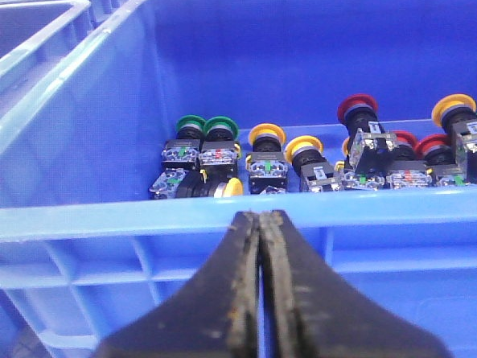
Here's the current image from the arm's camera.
Operator: Relative to the claw's center line in the wrist camera, how far up or down is the box near [40, 32]?
Robot: 4.7 cm up
Operator: Advance the TCP 5 cm along its approach direction: would it remain short of the crate near [93, 255]? True or false?
Robot: false
Operator: Distance of the box near [40, 32] from the lens?
Robot: 31.1 cm
Operator: Which direction, left or right, aligns the end effector with the crate near [93, 255]?
Robot: left
